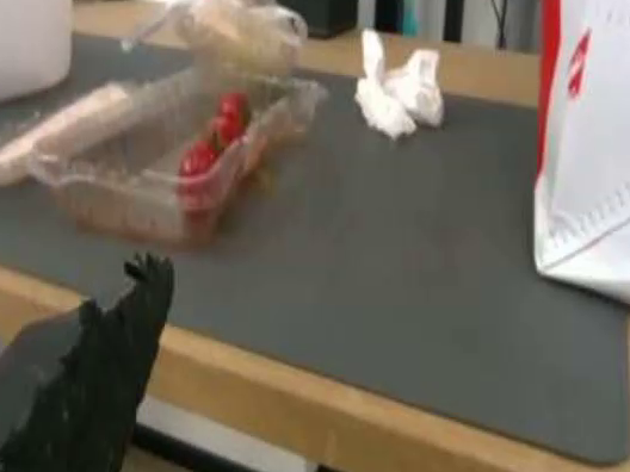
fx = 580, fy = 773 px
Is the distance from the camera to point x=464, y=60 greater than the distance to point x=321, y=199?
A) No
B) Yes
B
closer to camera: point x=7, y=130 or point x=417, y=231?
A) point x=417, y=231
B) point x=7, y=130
A
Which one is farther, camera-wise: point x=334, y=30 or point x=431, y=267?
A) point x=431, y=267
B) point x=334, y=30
B
